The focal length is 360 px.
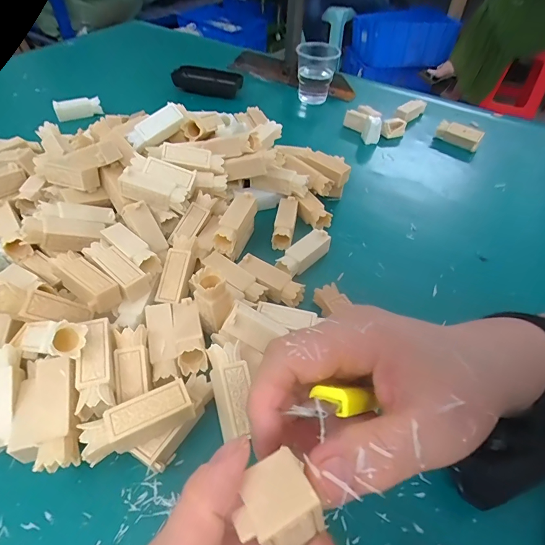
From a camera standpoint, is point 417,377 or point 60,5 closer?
point 417,377

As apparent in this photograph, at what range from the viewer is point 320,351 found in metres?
0.135

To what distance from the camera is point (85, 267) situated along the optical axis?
280 millimetres

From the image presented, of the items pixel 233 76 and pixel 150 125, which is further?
pixel 233 76

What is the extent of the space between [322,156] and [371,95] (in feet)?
1.055

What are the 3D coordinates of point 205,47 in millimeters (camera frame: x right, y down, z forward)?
(-143, -483, 773)

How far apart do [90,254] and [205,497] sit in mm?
242

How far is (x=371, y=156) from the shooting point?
0.480 metres

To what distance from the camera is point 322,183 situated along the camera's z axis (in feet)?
1.268

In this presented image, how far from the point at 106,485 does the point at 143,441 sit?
3.5 centimetres

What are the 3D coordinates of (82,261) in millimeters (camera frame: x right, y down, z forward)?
(-150, -9, 284)

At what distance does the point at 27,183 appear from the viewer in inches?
13.57

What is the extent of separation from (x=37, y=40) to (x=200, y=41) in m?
2.053

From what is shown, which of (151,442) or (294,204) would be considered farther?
(294,204)

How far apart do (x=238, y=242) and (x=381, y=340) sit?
210 millimetres

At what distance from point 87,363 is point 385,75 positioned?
203.5cm

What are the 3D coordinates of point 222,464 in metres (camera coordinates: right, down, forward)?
(-0.015, 0.056, 0.105)

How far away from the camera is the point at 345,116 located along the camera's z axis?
524 mm

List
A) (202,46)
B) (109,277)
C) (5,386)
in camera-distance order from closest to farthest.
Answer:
(5,386), (109,277), (202,46)

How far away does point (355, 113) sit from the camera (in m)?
0.515

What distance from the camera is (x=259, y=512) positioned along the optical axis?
0.103 m

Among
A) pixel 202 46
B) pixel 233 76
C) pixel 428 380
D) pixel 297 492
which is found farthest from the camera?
pixel 202 46

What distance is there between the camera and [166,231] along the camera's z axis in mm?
339
